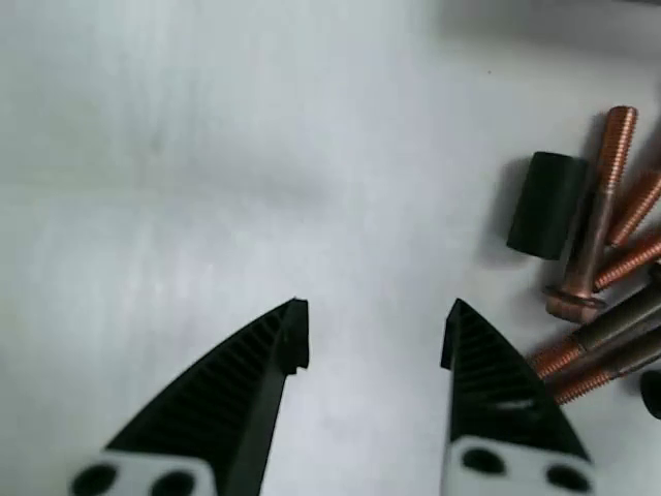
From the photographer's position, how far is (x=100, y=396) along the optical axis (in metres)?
0.188

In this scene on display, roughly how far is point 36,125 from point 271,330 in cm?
12.7

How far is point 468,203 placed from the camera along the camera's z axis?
17.3 centimetres

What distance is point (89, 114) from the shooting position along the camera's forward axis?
0.561ft

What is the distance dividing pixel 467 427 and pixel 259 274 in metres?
0.111

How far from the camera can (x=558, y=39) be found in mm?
164

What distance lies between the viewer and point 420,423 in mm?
189

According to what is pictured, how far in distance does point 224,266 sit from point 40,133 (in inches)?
3.26

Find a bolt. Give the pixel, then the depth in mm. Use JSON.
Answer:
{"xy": [596, 212], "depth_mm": 164}

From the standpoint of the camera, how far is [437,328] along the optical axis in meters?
0.182

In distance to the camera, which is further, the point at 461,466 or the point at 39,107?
the point at 39,107

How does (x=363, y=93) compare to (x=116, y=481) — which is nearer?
(x=116, y=481)

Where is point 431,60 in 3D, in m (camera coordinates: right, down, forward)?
(0.035, -0.067, 0.166)

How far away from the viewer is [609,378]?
17.4 cm

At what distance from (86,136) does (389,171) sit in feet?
0.369

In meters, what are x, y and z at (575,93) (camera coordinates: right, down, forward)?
(0.087, -0.055, 0.166)

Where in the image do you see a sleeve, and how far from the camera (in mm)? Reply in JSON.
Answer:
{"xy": [547, 205], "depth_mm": 159}

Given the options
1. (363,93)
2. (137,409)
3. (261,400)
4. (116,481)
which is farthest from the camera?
(137,409)

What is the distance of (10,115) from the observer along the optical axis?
0.172 meters
